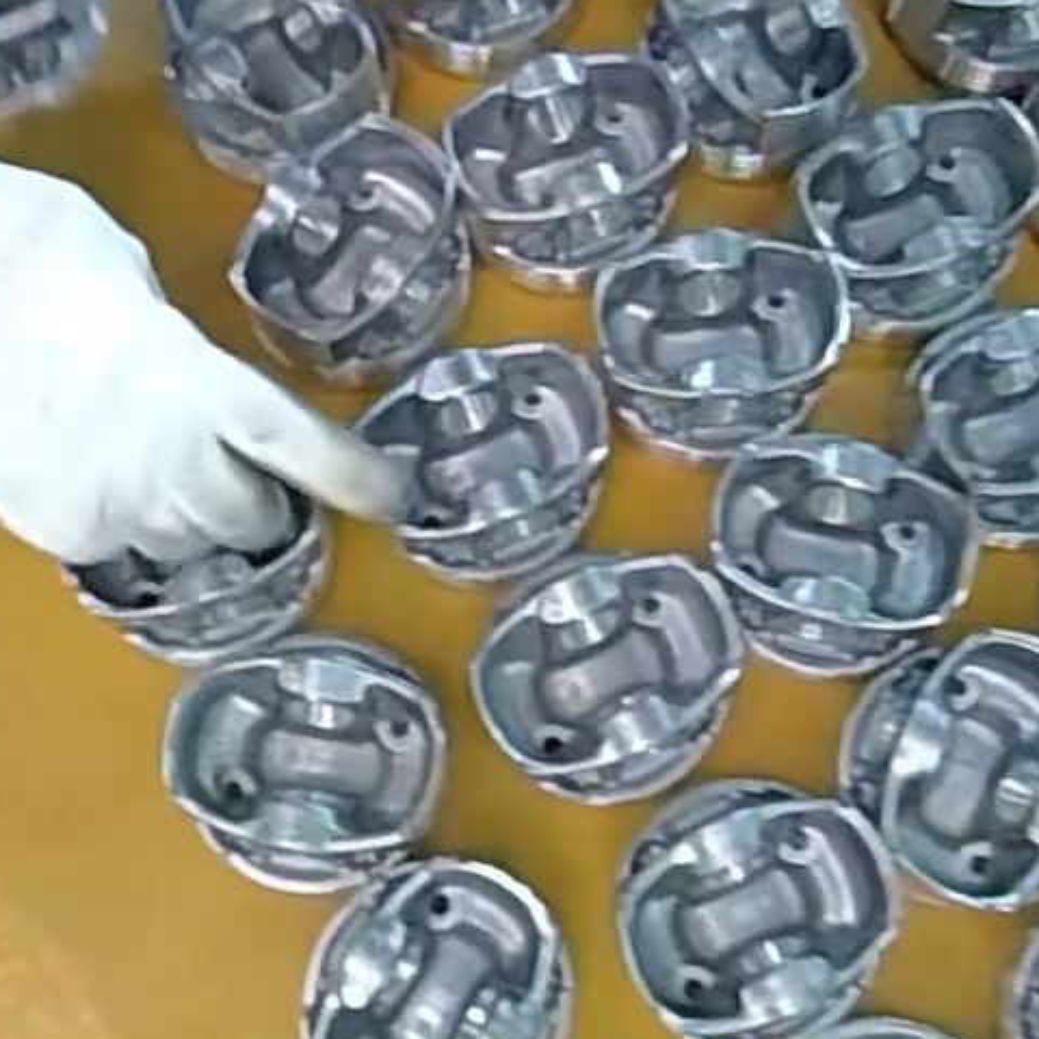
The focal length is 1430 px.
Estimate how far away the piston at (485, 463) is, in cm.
47.0
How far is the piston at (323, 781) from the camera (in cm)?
44.5
